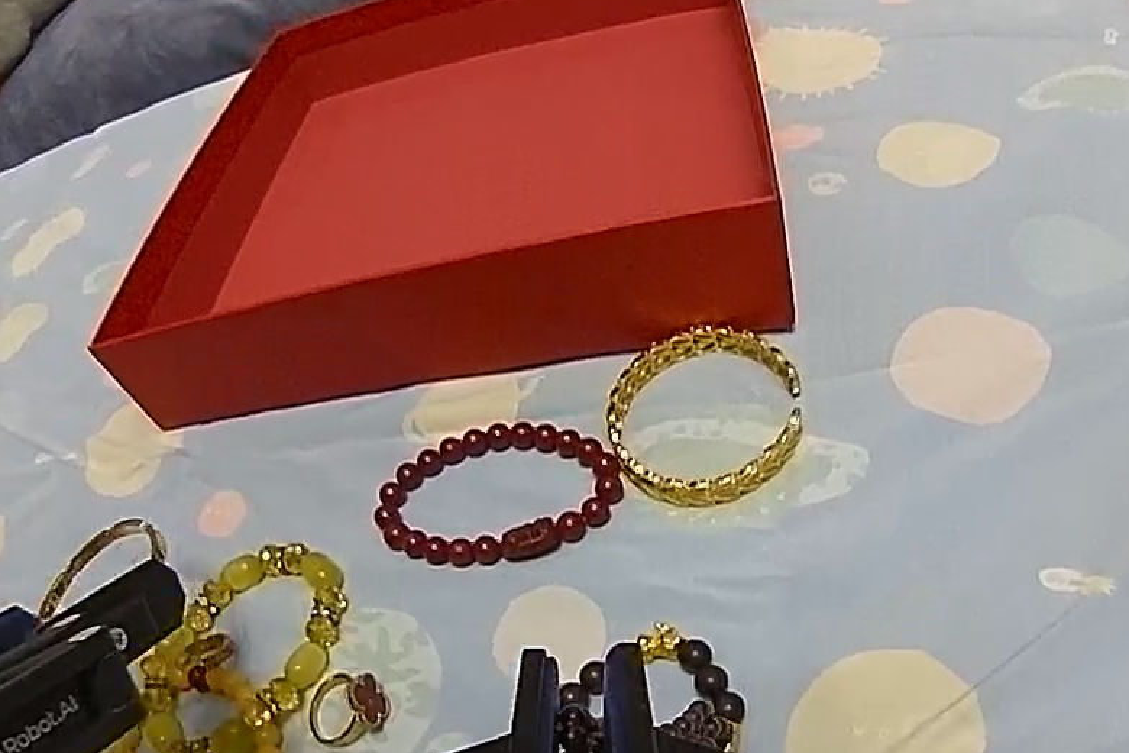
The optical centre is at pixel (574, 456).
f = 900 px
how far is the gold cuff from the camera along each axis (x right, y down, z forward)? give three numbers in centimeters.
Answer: (2.3, 0.7, 23.9)
